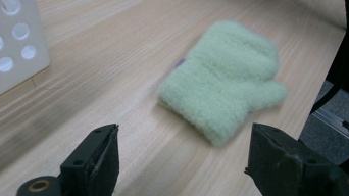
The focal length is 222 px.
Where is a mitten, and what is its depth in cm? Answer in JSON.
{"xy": [224, 84], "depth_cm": 16.8}
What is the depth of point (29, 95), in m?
0.143
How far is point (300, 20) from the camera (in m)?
0.274
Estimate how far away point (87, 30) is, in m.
0.185
